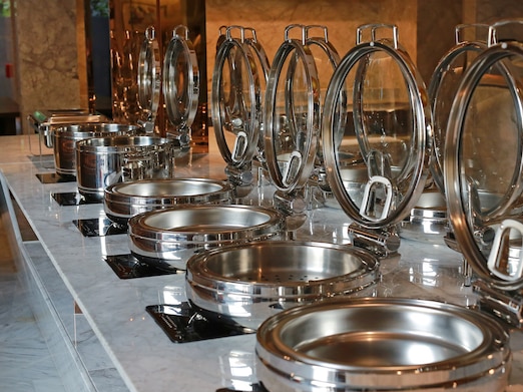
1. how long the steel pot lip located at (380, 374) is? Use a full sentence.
Tip to tip, the steel pot lip located at (380, 374) measures about 0.4 metres.
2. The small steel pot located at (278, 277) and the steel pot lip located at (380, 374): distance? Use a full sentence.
A straight line from the small steel pot located at (278, 277) to the steel pot lip located at (380, 374) would be 0.8 metres long.
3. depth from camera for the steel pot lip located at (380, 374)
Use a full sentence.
The steel pot lip located at (380, 374) has a depth from the camera of 2.2 metres.
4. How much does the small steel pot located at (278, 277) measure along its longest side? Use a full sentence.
The overall length of the small steel pot located at (278, 277) works out to 0.4 metres.
